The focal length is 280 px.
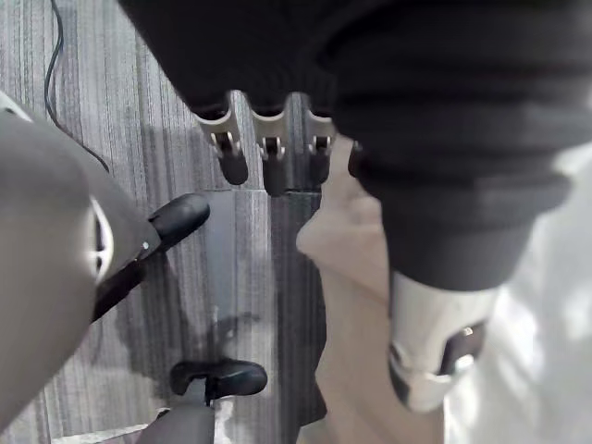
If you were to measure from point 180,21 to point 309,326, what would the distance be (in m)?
0.64

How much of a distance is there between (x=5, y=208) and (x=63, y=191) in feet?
0.15

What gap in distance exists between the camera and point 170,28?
0.207ft

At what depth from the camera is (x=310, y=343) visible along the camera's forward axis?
25.46 inches

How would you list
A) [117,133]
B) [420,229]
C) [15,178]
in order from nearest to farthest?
[420,229]
[15,178]
[117,133]

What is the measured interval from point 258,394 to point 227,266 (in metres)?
0.29

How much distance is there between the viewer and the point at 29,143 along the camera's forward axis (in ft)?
0.55

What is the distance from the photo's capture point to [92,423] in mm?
548

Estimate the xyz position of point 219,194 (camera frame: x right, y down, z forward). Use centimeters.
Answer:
(-17.5, -7.5, 58.1)

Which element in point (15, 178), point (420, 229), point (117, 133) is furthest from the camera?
point (117, 133)

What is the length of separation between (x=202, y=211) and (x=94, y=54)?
0.34 m

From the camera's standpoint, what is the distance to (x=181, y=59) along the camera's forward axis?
73 mm

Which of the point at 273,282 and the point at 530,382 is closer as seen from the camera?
the point at 530,382

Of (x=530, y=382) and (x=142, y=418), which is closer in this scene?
(x=530, y=382)

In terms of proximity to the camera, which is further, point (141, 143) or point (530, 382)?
point (141, 143)

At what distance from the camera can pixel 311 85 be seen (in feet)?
0.23

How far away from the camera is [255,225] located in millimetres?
603

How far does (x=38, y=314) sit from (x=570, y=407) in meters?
0.32

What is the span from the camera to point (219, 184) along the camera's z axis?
0.58m

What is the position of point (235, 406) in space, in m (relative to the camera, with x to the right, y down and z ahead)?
(-0.148, 0.379, 0.604)

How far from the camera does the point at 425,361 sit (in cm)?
7.4

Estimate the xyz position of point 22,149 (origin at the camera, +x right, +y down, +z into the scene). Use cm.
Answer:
(-16.4, -4.7, 16.1)
